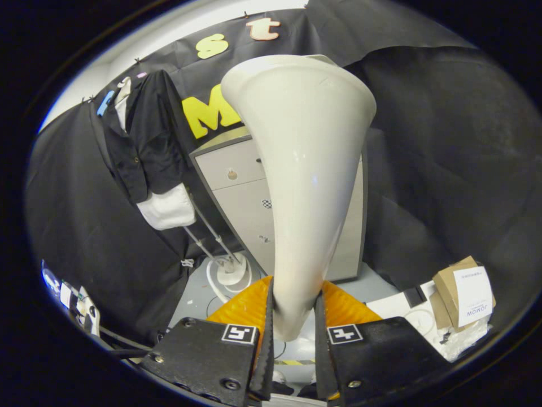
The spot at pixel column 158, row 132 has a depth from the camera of fifty-two centimetres.
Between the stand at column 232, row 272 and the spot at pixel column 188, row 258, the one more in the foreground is the stand at column 232, row 272.
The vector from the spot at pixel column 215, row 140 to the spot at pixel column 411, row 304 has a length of eighty-four centimetres.
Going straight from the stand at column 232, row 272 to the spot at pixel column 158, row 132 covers one hundred two centimetres.
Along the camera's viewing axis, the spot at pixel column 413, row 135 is forty-four centimetres out.
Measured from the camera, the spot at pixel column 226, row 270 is one hundred thirteen centimetres away.
